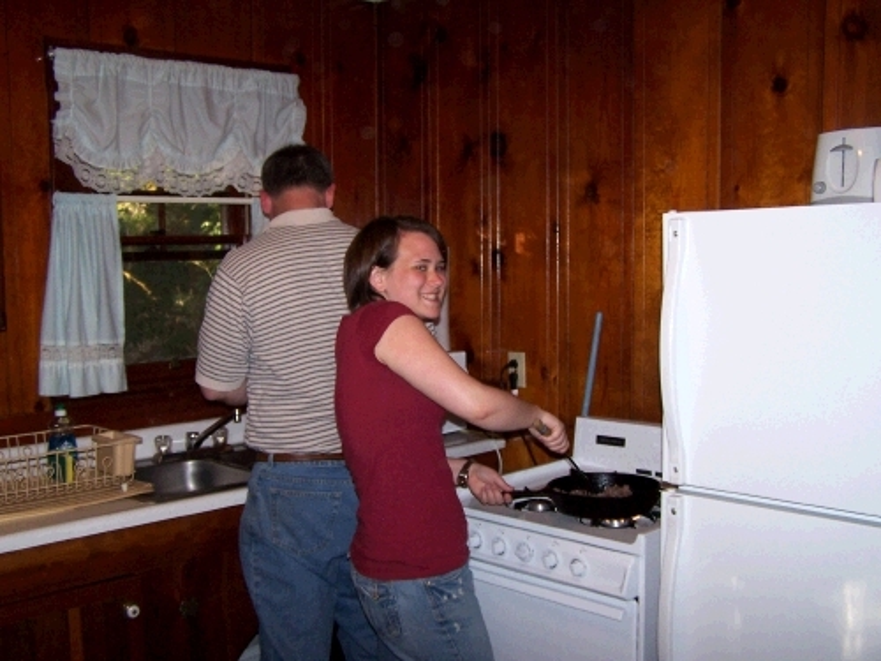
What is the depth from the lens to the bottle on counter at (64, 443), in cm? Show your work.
Opposite edges: (60, 404), (63, 483)
Physical span across the line of sight ~ 21.6 cm
Span in the image = sqrt((63 - 60)**2 + (483 - 404)**2) = 79 px
Focal length ~ 970 px
Depth = focal length * physical span / span in the image = 970 * 21.6 / 79 = 265.2 cm
